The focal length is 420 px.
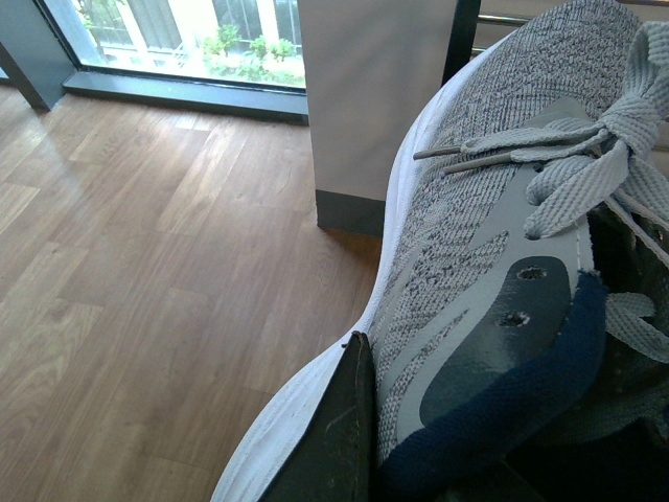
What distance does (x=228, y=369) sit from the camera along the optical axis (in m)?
0.712

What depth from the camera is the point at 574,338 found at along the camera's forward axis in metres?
0.057

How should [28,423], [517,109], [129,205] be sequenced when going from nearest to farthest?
[517,109] < [28,423] < [129,205]

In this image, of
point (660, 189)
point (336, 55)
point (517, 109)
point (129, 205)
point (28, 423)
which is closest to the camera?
point (660, 189)

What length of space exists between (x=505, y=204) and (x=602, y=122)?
0.027m

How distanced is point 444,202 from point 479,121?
0.038m

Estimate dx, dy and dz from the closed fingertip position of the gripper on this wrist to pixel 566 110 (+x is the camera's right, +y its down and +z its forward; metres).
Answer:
(0.056, -0.062, 0.014)

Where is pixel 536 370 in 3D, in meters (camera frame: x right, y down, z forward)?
(0.027, 0.015, 0.056)

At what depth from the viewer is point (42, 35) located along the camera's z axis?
115.6 cm

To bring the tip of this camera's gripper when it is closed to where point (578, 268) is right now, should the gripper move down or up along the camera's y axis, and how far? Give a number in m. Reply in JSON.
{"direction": "up", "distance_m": 0.019}

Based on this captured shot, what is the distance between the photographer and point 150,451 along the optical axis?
64.3 centimetres

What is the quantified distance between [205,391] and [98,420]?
0.576ft

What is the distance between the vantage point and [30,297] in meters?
0.821

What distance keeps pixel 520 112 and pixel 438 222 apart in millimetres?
48

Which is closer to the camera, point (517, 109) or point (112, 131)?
point (517, 109)

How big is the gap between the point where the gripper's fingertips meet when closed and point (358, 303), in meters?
0.675

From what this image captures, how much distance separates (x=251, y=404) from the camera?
67.6cm

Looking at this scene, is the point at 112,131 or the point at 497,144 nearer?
the point at 497,144

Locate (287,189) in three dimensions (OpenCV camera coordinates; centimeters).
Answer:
(-10.7, -15.4, 96.4)

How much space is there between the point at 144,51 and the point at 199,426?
106.1 centimetres

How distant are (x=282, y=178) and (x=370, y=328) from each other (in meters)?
0.913

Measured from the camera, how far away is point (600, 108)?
4.61 inches

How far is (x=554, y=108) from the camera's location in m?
0.117

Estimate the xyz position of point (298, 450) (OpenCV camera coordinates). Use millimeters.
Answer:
(-6, 30, 64)

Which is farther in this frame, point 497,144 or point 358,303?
point 358,303

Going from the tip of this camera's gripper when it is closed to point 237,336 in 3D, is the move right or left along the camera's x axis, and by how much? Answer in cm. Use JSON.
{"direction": "left", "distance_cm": 18.1}

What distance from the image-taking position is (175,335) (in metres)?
0.755
